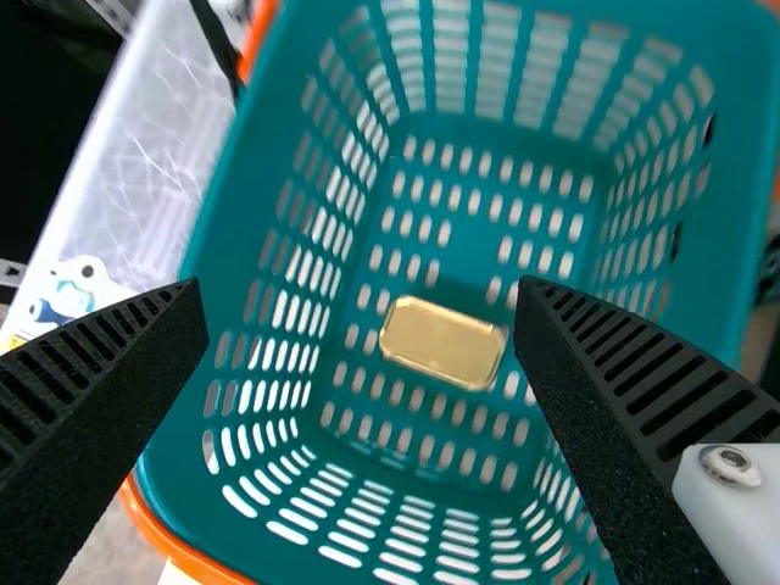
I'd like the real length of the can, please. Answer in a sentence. In the real world, the longest dimension of the can is about 9.1 cm.
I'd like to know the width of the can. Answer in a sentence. The width of the can is 5.2 cm.
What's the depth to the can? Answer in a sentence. The distance from the camera to the can is 36.0 cm.
